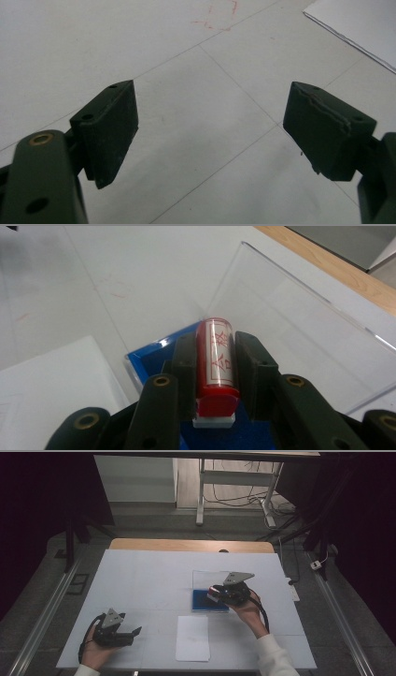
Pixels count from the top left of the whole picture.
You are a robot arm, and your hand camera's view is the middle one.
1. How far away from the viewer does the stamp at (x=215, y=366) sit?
Roughly 86mm
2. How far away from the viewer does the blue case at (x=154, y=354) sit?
Roughly 183mm
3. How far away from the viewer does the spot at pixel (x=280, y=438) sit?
Roughly 65mm
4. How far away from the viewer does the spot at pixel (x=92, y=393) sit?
Roughly 173mm
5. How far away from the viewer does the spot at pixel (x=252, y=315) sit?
Roughly 204mm
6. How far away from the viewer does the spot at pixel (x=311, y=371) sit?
Roughly 198mm
